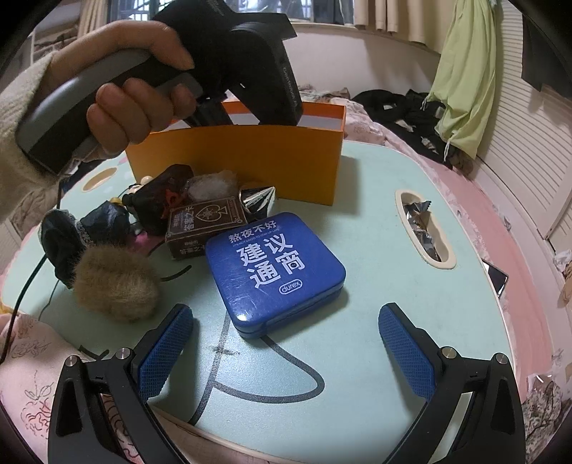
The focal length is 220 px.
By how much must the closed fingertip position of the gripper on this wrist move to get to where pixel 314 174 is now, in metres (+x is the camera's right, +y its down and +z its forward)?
(0.026, -0.096, 0.039)

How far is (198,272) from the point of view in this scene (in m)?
0.14

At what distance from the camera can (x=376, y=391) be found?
8.6 centimetres

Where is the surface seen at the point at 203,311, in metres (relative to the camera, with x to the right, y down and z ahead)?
(-0.047, 0.039, 0.122)

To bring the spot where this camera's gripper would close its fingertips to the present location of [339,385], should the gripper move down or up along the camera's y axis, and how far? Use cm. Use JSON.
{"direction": "down", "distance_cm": 3.2}

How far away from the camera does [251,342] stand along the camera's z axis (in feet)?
0.36

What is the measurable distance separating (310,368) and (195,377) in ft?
0.20

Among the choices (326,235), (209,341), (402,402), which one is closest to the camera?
(402,402)

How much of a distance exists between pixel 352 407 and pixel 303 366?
0.03 meters

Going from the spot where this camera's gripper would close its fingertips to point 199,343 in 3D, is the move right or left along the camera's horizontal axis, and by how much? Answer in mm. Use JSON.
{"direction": "left", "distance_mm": 48}

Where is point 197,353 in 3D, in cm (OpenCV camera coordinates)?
(-4.7, 5.9, 10.7)

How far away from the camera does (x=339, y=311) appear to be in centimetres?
12.0

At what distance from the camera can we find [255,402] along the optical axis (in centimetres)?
8.8

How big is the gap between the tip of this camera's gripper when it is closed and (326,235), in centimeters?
6.5

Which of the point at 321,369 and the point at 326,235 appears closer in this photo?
the point at 321,369

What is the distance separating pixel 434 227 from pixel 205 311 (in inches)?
7.92

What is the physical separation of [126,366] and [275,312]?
0.07 metres

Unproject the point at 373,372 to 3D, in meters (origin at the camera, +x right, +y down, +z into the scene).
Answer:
(0.048, 0.065, 0.094)

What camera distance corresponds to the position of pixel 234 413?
8.3 centimetres

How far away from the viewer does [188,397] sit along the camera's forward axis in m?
0.09

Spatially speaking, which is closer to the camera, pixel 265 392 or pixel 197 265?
pixel 265 392

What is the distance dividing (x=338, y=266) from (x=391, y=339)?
50 mm

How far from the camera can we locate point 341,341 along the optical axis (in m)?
0.11

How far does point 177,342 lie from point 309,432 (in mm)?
79

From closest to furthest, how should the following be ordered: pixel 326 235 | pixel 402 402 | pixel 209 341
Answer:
pixel 402 402
pixel 209 341
pixel 326 235

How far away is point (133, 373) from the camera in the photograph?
60 mm

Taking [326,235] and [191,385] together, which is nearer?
[191,385]
